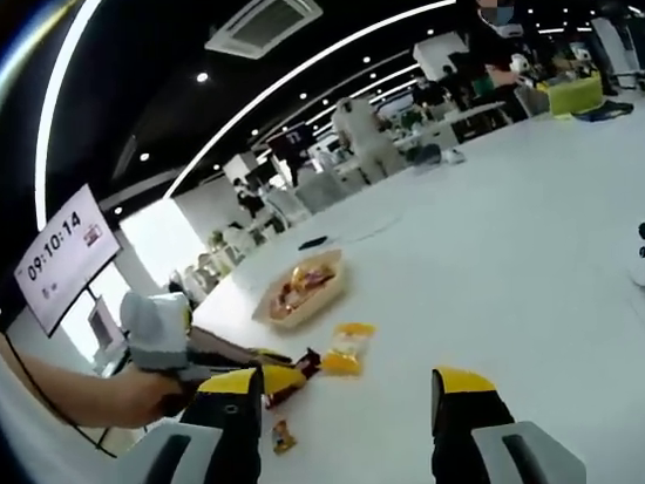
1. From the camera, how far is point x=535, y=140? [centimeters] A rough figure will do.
About 48 cm
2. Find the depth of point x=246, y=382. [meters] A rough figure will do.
About 0.09 m
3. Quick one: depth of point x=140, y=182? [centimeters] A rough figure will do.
About 363 cm
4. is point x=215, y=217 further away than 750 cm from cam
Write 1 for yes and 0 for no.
0
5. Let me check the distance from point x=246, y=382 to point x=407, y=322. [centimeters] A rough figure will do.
About 21 cm
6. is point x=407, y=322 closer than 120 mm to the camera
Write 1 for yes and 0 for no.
0
